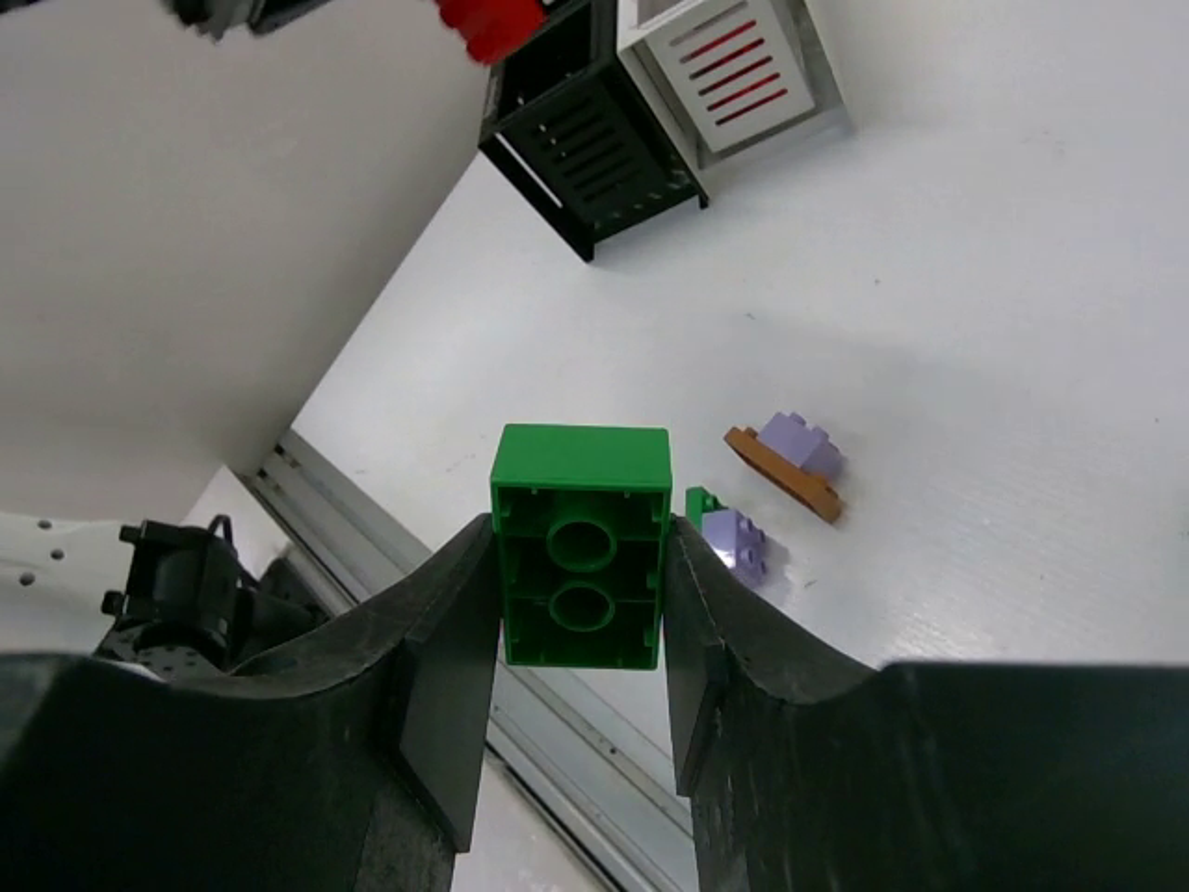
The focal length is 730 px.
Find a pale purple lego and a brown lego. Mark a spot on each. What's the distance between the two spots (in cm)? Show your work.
Pale purple lego: pixel (803, 445), depth ≈ 36.0 cm
Brown lego: pixel (810, 491), depth ≈ 34.7 cm
Offset in the image plane ≈ 2.2 cm
Depth offset = 36.0 - 34.7 = 1.3 cm
Straight-line distance = √(offset in the image plane² + depth offset²) = √(2.2² + 1.3²) = 2.6 cm
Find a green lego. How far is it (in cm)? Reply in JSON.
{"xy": [580, 493], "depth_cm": 13.7}
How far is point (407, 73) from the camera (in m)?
0.751
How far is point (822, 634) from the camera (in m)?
0.344
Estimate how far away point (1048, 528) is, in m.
0.310
